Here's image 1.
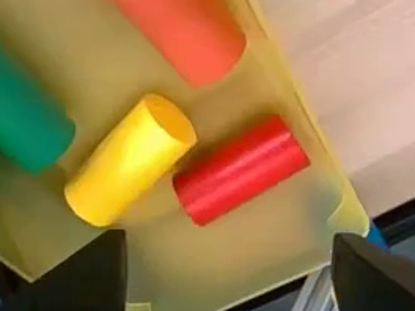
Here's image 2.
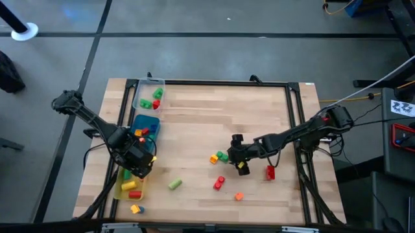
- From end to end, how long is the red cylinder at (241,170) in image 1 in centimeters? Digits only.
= 6.0
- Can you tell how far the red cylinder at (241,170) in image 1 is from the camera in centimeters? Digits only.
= 23.2
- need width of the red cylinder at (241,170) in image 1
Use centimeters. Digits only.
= 2.8
